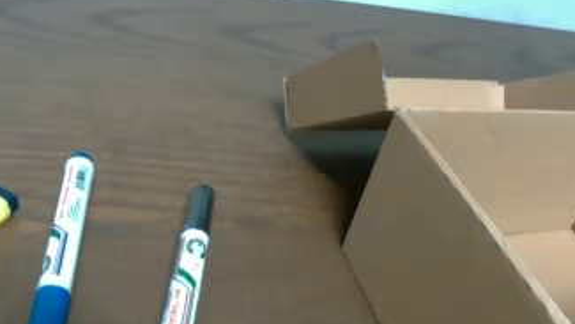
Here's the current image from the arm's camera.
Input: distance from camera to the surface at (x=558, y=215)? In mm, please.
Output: 379 mm.
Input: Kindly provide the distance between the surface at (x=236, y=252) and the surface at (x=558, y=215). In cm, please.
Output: 21.9 cm.
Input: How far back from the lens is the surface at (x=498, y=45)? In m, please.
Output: 0.664 m.
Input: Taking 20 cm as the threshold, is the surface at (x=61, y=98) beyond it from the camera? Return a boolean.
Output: True
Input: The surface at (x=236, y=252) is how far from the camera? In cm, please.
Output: 32.1 cm.
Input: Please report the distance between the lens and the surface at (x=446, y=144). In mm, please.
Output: 316 mm.
